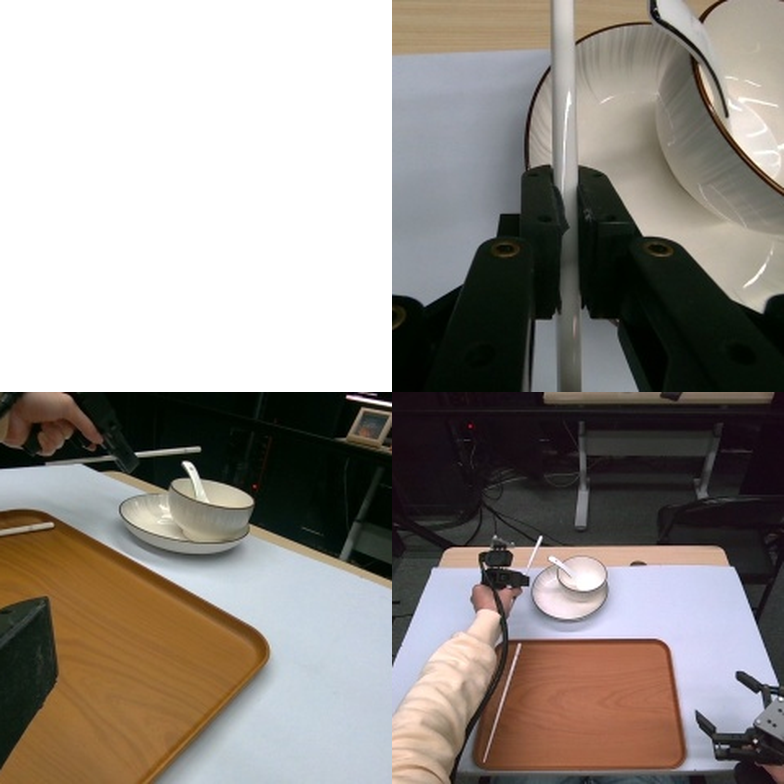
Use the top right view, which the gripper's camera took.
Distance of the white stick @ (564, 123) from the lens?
Looks like 0.105m.
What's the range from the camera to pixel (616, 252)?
Roughly 0.082m.
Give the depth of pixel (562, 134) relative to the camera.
That's 0.104m.
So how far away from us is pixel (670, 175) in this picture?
Approximately 0.206m.
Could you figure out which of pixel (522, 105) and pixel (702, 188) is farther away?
Pixel (522, 105) is further.
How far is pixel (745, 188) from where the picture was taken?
Looks like 0.145m.
